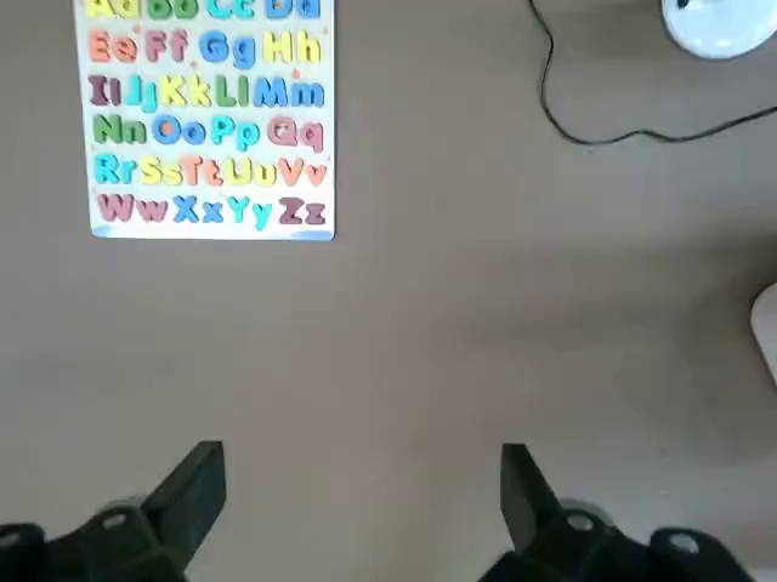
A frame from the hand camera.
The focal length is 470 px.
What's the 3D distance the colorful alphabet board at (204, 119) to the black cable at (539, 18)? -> 0.401 m
